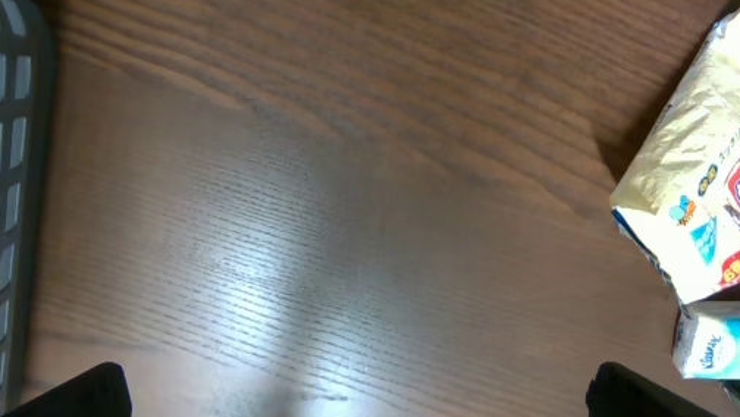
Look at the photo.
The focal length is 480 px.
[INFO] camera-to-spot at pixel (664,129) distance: 0.28m
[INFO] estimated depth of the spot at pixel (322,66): 0.29m
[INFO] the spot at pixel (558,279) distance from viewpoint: 0.34m
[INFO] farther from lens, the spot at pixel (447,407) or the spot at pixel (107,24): the spot at pixel (447,407)
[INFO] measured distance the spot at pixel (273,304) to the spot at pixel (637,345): 0.27m
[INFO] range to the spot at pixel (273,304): 0.33m
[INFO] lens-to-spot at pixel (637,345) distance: 0.36m
